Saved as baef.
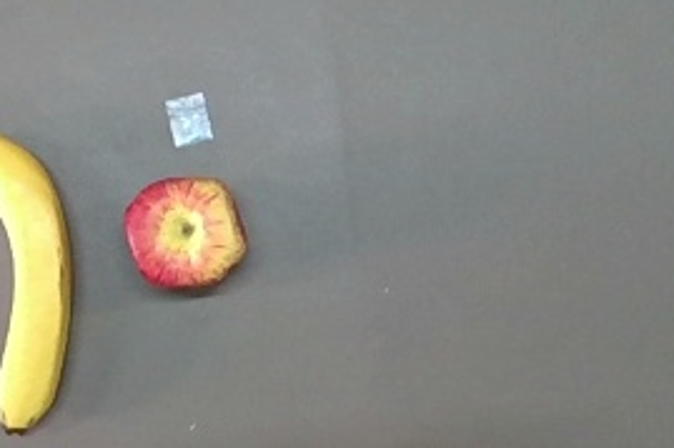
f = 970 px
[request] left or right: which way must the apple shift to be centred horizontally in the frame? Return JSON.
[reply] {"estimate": "right"}
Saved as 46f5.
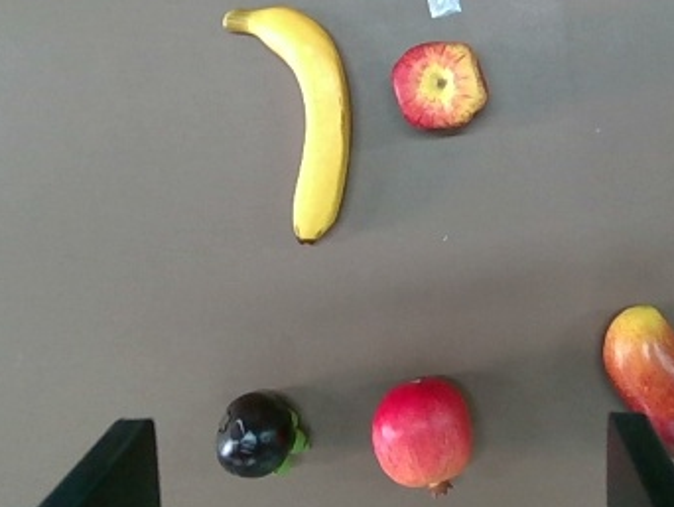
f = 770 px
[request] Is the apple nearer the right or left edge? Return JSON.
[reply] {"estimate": "right"}
